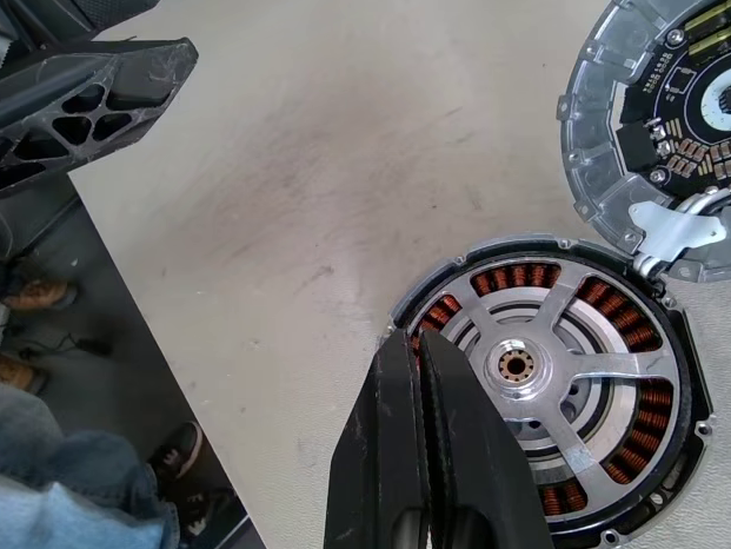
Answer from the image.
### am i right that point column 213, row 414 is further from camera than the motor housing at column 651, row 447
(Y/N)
Y

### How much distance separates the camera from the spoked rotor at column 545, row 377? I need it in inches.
Approx. 4.2 inches

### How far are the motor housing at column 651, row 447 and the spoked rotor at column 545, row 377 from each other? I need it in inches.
Approx. 1.1 inches

